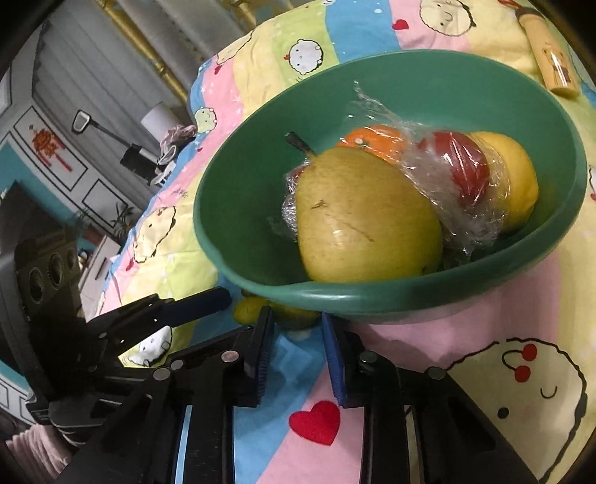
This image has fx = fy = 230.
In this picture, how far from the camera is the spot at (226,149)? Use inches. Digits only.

5.7

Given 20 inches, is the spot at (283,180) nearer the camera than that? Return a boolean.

true

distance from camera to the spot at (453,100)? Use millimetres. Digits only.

111

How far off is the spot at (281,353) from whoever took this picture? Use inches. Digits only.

4.9

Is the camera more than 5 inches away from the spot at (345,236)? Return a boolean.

false

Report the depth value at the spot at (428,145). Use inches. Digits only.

2.6

